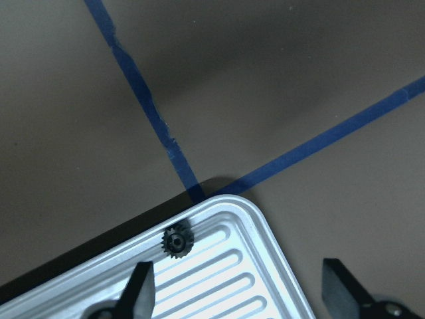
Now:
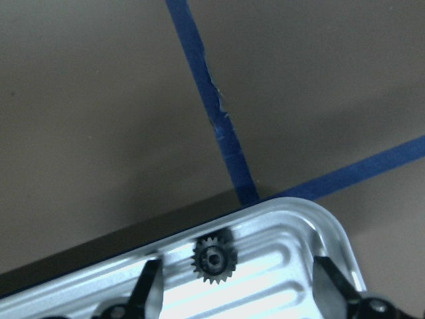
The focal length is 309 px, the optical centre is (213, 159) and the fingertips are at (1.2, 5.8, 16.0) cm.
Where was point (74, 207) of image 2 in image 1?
[75, 217]
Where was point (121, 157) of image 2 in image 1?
[104, 179]
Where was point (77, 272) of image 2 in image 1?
[84, 263]
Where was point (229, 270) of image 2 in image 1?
[187, 247]
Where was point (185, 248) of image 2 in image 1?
[156, 237]
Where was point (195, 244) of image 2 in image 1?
[163, 233]
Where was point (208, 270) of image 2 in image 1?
[174, 249]
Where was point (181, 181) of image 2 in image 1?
[148, 190]
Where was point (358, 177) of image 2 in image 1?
[272, 172]
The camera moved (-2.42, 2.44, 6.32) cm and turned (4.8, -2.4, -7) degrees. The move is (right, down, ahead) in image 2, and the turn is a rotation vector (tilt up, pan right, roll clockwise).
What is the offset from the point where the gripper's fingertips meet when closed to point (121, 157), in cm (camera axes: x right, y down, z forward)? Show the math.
In image 1: (104, 179)
Lens distortion: small
Without the rotation = (104, 179) rotated by (-4.8, 2.4, 7) degrees = (114, 192)
Disparity in y = 192 - 157 = 35 px
Pixels from centre = 192 - 159 = 33 px
Depth = (focal length × move down - pixels from centre × move ahead) / disparity = (309 × 2.44 - 33 × 6.32) / 35 = (753.96 - 208.56) / 35 = 545.4 / 35 = 15.6 cm
Right of the camera = (x - centre x) × depth / focal length = (121 - 213) × 15.6 / 309 = -4.6 cm
Down from the camera = (y - centre y) × depth / focal length = (157 - 159) × 15.6 / 309 = -0.1 cm
From the fingertips = (right, down, depth) - fingertips = (-4.6, -0.1, 15.6) - (1.2, 5.8, 16.0) = (-5.8, -5.9, -0.4) cm
Is that point where the fingertips would close? no
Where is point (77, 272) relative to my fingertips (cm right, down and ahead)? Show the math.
In image 1: (84, 263)
Lens distortion: small
Without the rotation = (84, 263) rotated by (-4.8, 2.4, 7) degrees = (82, 274)
Disparity in x = 82 - 77 = 5 px, too small to triangulate
Depth by eye ≈ 14.6 cm
Right of the camera = (x - centre x) × depth / focal length = (77 - 213) × 14.6 / 309 = -6.4 cm
Down from the camera = (y - centre y) × depth / focal length = (272 - 159) × 14.6 / 309 = 5.3 cm
From the fingertips = (right, down, depth) - fingertips = (-6.4, 5.3, 14.6) - (1.2, 5.8, 16.0) = (-7.6, -0.5, -1.4) cm
Is that point where the fingertips would close? no
